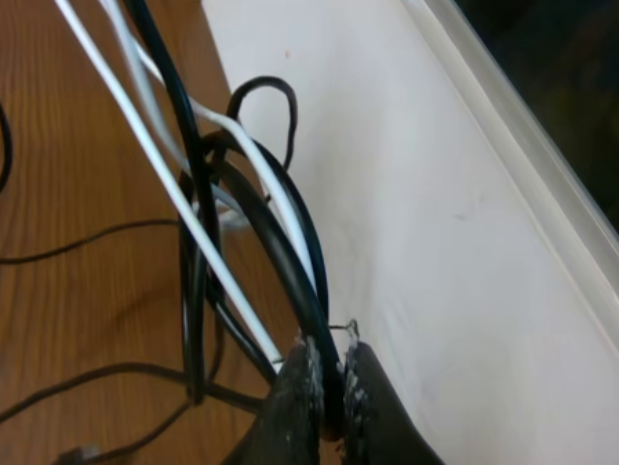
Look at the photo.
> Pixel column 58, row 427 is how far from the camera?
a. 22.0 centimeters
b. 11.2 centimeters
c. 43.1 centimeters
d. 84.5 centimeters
c.
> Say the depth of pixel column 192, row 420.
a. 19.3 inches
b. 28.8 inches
a.
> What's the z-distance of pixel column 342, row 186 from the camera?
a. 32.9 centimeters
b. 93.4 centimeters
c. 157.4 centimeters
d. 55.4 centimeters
d.
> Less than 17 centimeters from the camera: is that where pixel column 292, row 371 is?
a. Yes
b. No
a.
